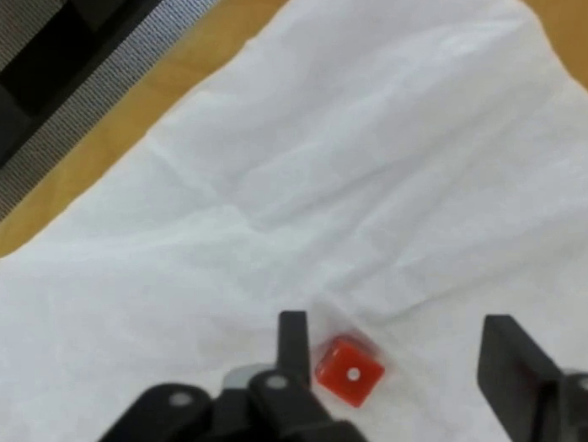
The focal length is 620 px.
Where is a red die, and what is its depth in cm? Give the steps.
Pixel: (350, 373)
Endpoints: (325, 354), (373, 388)
Apparent size = √((373 − 325)² + (388 − 354)²) = 59 px
Actual size ≈ 1.8 cm
Depth = focal length × actual size / apparent size = 620 × 1.8 / 59 = 18.9 cm
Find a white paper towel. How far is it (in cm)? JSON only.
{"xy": [391, 183], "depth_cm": 18.6}
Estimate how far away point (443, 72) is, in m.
0.186
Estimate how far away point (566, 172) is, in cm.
19.1
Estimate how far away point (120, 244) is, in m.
0.185
